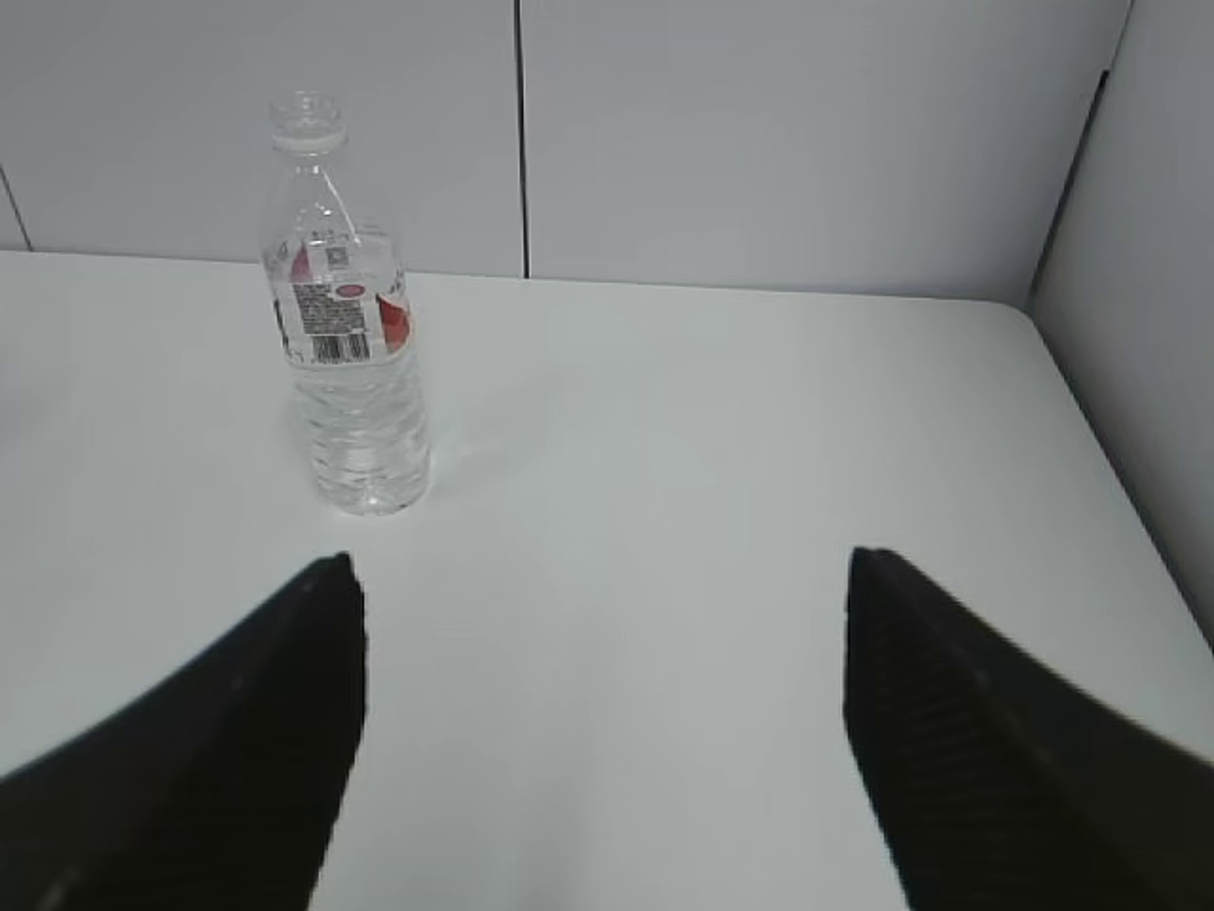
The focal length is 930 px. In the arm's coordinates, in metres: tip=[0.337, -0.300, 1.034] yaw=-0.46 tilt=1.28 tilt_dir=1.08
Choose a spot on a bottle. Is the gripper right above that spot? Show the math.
Bottle: pixel (331, 260)
Spot straight below the gripper: below the image
Gap right in the image: about -0.104 m
Gap up in the image: about 0.302 m
Image right, in the arm's axes = (cos(yaw), sin(yaw)) = (cos(-0.46), sin(-0.46)) = (0.896, -0.444)
Image up, in the arm's axes = (-sin(yaw), cos(yaw)) = (0.444, 0.896)
Move = gap right * image right + gap up * image up = -0.104 * (0.896, -0.444) + 0.302 * (0.444, 0.896) = (0.041, 0.317) m
Target = tip + move = (0.337, -0.300) + (0.041, 0.317) = (0.378, 0.017) m
Length of the move = sqrt(0.041^2 + 0.317^2) = 0.320 m
Lined up (within 0.02 m)? 0.320 >= 0.02, so no
